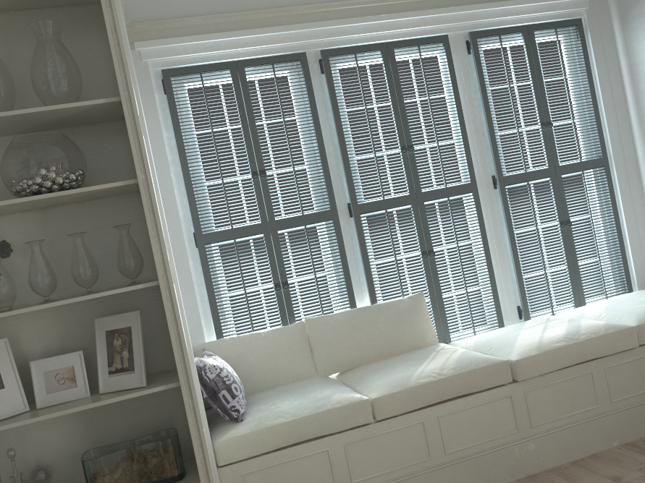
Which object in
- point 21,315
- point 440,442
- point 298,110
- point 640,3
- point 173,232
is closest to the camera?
point 21,315

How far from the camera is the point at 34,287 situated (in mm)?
2529

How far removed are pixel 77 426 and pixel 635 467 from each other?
2.66 m

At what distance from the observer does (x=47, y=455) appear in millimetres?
2695

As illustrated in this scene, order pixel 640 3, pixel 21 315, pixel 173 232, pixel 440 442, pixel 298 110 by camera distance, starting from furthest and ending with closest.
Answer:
pixel 640 3, pixel 298 110, pixel 173 232, pixel 440 442, pixel 21 315

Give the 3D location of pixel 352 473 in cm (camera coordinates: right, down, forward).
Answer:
(14, 112, 309)

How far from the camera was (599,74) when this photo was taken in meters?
4.45

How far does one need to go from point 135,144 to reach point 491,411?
218 cm

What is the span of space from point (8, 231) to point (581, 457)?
3.04 metres

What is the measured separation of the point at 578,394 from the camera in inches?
135

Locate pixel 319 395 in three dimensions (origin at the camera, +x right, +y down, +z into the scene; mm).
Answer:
(-15, 774, 3205)

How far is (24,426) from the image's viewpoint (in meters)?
2.68

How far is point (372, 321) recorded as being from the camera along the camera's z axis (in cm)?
380

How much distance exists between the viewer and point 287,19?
3876mm

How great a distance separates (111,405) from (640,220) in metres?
3.67

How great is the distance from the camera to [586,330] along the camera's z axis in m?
3.51

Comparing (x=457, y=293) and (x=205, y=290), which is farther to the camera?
(x=457, y=293)

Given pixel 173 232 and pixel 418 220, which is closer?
pixel 173 232

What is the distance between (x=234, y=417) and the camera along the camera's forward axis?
10.0 feet

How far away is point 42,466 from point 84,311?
2.14ft

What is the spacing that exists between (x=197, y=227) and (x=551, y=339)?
2059 millimetres

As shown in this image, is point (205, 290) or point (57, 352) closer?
point (57, 352)

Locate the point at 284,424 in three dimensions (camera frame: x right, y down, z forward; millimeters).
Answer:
(-177, 859, 3006)
